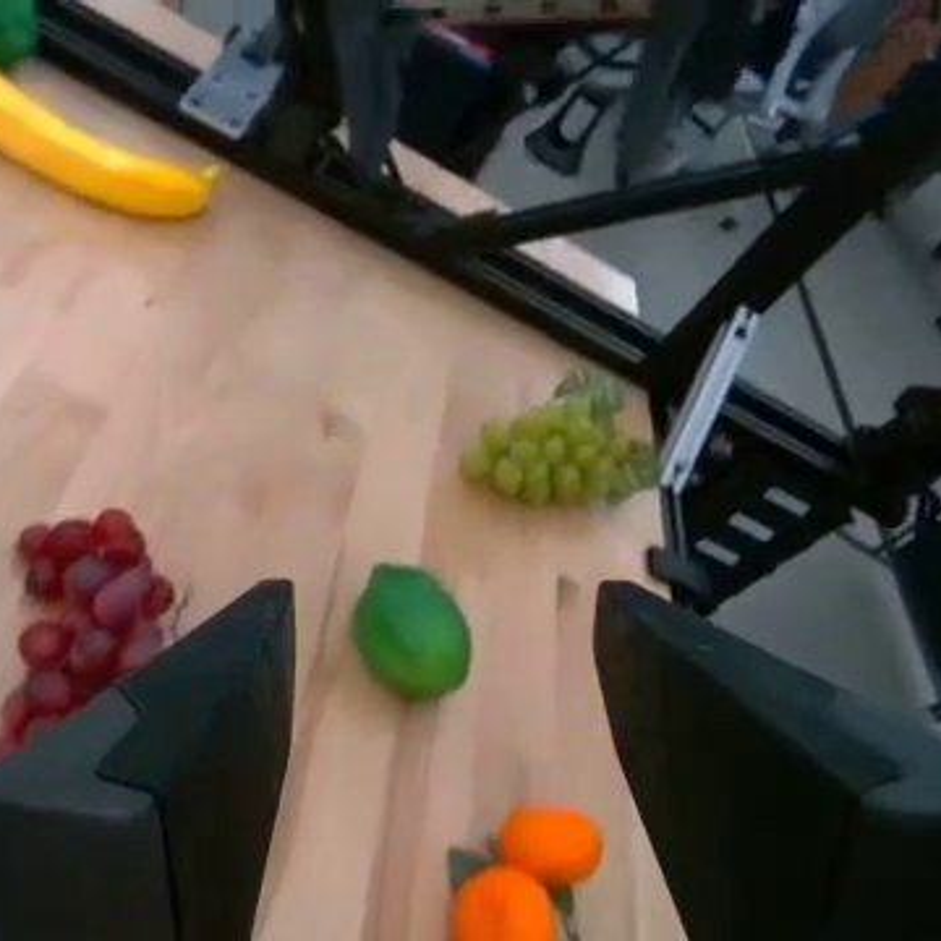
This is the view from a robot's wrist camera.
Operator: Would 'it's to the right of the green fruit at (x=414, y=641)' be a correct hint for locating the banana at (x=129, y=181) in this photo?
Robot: no
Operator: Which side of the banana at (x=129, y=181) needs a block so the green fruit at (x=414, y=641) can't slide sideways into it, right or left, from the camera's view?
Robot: right
